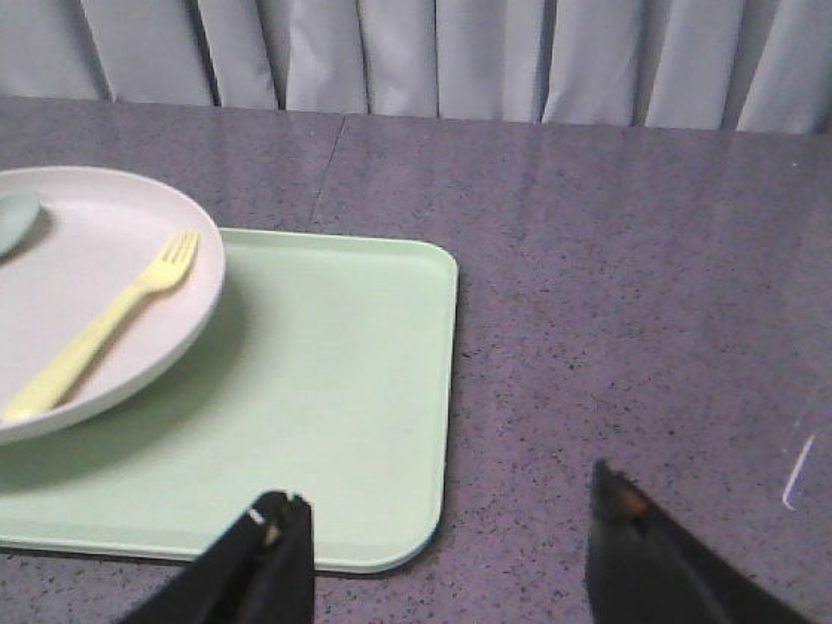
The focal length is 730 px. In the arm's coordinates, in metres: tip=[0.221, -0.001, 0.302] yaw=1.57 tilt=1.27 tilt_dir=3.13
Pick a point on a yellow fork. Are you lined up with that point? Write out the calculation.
Yellow fork: pixel (51, 384)
Going straight down, the gripper lands: below the picture
Gap right in the picture ≈ -0.214 m
Gap up in the picture ≈ 0.235 m
Picture right, in the arm's axes = (cos(yaw), sin(yaw)) = (cos(1.57), sin(1.57)) = (0.001, 1.000)
Picture up, in the arm's axes = (-sin(yaw), cos(yaw)) = (-1.000, 0.001)
Move = gap right * picture right + gap up * picture up = -0.214 * (0.001, 1.000) + 0.235 * (-1.000, 0.001) = (-0.235, -0.214) m
New position = tip + move = (0.221, -0.001) + (-0.235, -0.214) = (-0.014, -0.215) m
Distance to move = sqrt((-0.235)^2 + (-0.214)^2) = 0.318 m
Lined up (within 0.02 m)? 0.318 >= 0.02, so no
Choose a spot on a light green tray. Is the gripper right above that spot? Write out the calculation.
Light green tray: pixel (308, 392)
Going straight down, the gripper lands: below the picture
Gap right in the picture ≈ -0.073 m
Gap up in the picture ≈ 0.236 m
Picture right, in the arm's axes = (cos(yaw), sin(yaw)) = (cos(1.57), sin(1.57)) = (0.001, 1.000)
Picture up, in the arm's axes = (-sin(yaw), cos(yaw)) = (-1.000, 0.001)
Move = gap right * picture right + gap up * picture up = -0.073 * (0.001, 1.000) + 0.236 * (-1.000, 0.001) = (-0.236, -0.073) m
New position = tip + move = (0.221, -0.001) + (-0.236, -0.073) = (-0.015, -0.074) m
Distance to move = sqrt((-0.236)^2 + (-0.073)^2) = 0.247 m
Lined up (within 0.02 m)? 0.247 >= 0.02, so no
